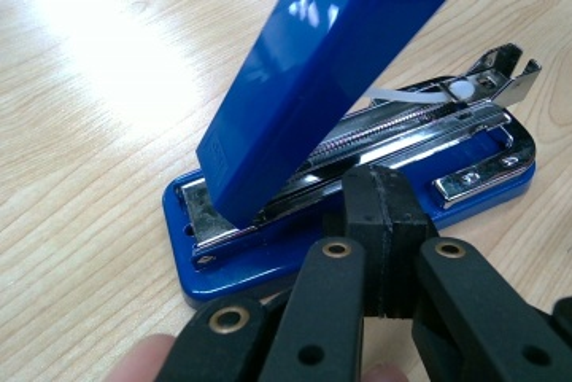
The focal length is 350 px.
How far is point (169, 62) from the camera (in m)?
0.172
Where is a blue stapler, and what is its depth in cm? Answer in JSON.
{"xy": [247, 207], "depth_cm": 9.2}
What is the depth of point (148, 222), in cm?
12.1
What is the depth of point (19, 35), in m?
0.182
